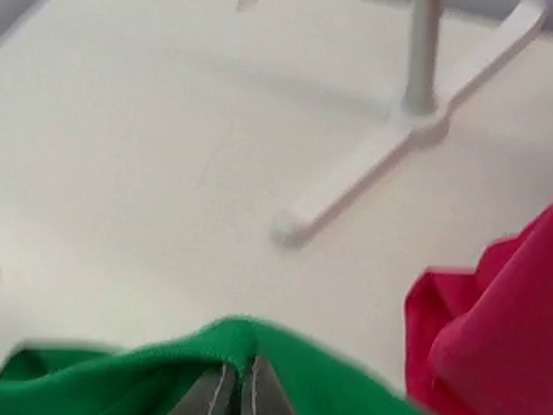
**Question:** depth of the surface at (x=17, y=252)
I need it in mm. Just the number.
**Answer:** 650

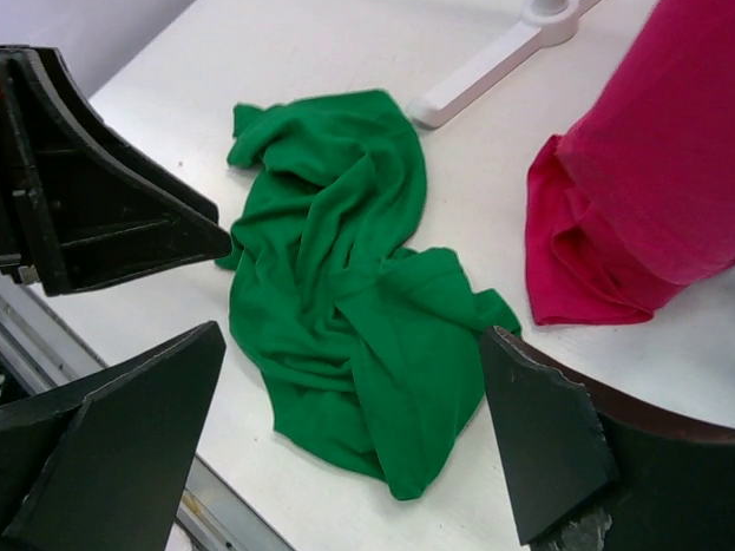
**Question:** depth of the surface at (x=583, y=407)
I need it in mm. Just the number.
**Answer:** 84

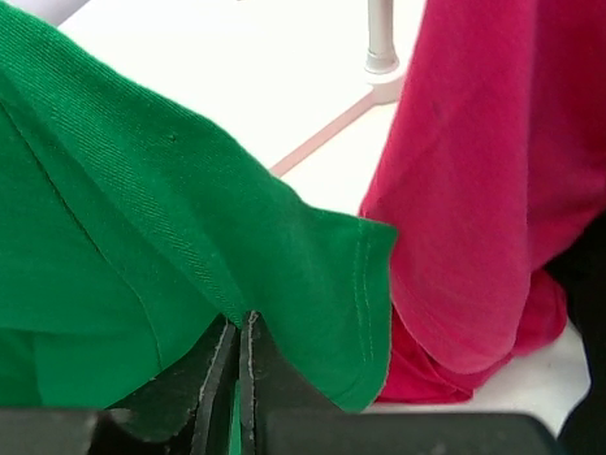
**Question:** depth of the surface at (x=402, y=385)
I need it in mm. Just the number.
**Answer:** 341

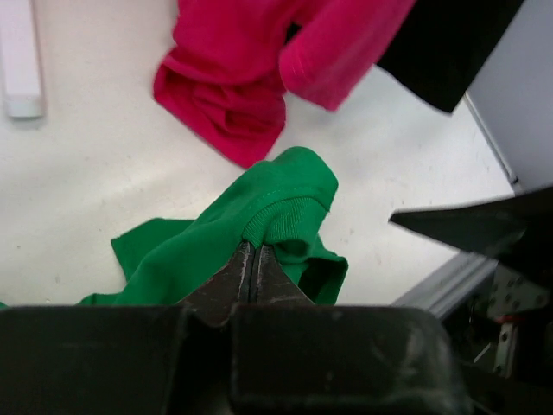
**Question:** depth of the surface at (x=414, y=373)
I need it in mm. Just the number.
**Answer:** 31

